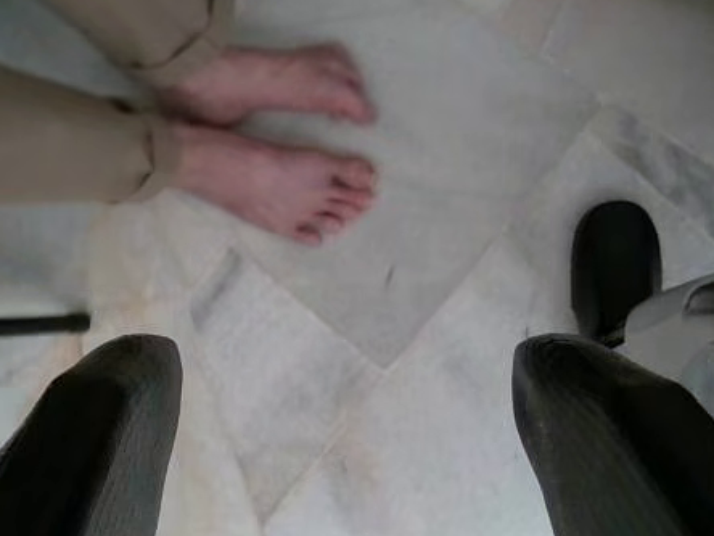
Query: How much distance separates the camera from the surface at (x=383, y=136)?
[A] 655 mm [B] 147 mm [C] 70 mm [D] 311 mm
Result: [A]
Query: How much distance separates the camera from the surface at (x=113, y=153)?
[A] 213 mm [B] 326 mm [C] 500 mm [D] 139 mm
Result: [C]
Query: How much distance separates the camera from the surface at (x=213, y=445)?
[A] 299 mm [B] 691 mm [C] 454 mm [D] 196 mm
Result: [B]
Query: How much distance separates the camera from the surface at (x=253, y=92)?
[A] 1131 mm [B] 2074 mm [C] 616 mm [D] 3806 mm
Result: [C]
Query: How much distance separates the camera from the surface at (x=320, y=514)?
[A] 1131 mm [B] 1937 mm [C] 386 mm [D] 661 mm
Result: [D]
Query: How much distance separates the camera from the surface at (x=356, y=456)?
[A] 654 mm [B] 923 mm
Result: [A]
